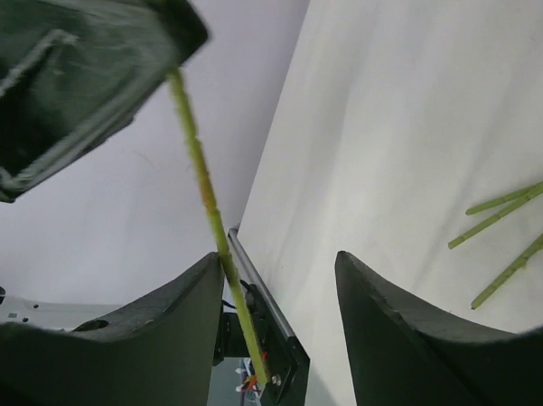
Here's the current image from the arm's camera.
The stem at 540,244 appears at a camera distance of 216 mm.
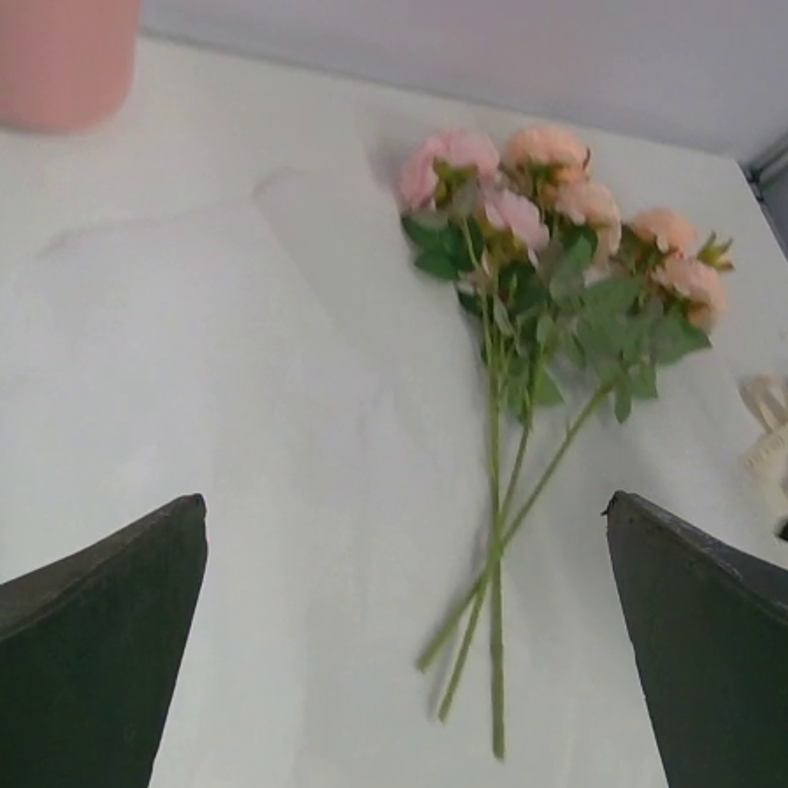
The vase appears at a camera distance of 380 mm.
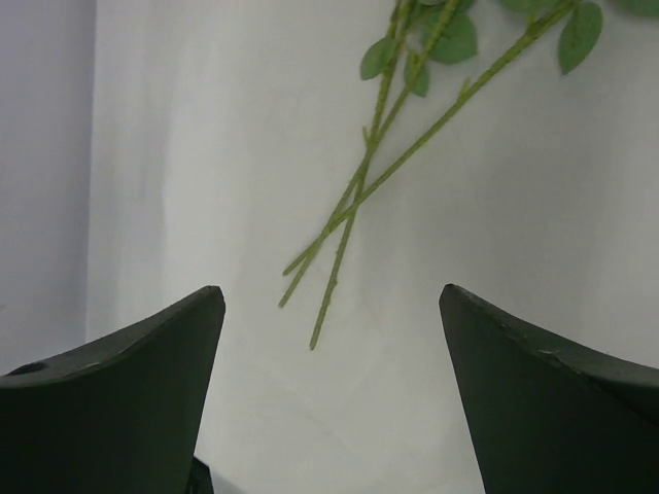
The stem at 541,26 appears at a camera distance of 227 mm.
